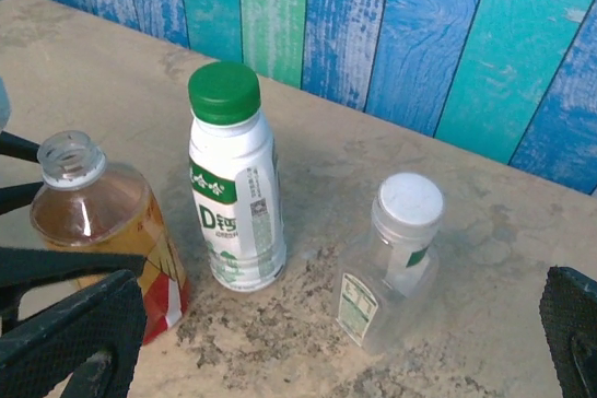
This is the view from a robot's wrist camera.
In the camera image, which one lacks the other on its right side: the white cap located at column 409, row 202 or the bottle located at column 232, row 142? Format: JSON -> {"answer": "the white cap"}
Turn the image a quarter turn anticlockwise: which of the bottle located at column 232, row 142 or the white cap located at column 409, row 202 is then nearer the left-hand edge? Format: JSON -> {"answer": "the bottle"}
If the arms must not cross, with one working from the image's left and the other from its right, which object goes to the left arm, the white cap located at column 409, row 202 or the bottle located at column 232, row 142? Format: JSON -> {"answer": "the bottle"}
